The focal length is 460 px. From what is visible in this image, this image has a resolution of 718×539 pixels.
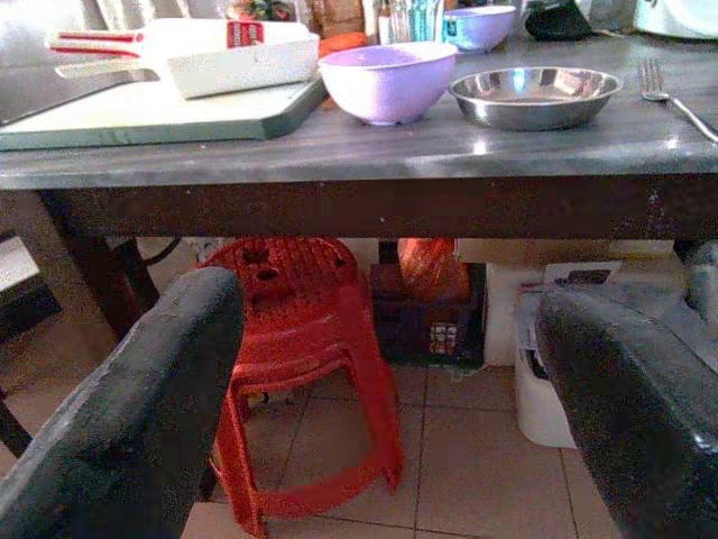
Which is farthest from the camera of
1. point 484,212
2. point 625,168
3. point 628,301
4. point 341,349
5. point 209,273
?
point 628,301

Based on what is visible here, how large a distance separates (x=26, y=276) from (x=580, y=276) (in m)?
1.055

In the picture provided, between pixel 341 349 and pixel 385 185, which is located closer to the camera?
pixel 385 185

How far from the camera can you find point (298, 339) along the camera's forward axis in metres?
0.641

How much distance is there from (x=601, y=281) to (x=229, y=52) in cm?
77.6

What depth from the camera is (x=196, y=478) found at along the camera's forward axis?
7.6cm

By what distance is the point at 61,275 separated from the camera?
578mm

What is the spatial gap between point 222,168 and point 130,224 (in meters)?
0.162

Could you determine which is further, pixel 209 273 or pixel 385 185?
pixel 385 185

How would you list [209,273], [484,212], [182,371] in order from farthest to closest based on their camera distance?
[484,212] > [209,273] > [182,371]

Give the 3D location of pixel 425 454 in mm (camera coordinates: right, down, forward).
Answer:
(131, 390, 951)

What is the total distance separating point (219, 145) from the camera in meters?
0.460

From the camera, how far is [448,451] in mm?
949

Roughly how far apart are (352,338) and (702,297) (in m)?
0.672

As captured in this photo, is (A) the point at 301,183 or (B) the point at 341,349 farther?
(B) the point at 341,349

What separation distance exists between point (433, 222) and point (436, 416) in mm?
715

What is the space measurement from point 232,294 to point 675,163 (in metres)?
0.370

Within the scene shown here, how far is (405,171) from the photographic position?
381 millimetres

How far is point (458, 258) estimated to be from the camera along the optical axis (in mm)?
991

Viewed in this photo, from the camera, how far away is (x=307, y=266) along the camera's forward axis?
74.3 centimetres

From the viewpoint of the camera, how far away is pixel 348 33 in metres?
0.863

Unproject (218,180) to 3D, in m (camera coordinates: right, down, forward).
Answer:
(-0.133, -0.081, 0.417)

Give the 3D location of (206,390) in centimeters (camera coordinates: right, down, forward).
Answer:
(-2.7, 2.1, 7.9)
